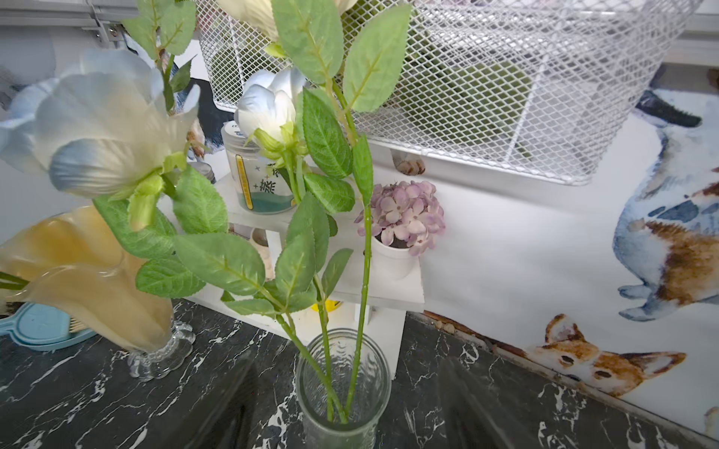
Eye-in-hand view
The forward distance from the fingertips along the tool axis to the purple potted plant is one hundred eighty-four millimetres.
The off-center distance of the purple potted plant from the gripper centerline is sixty-one millimetres to the right.
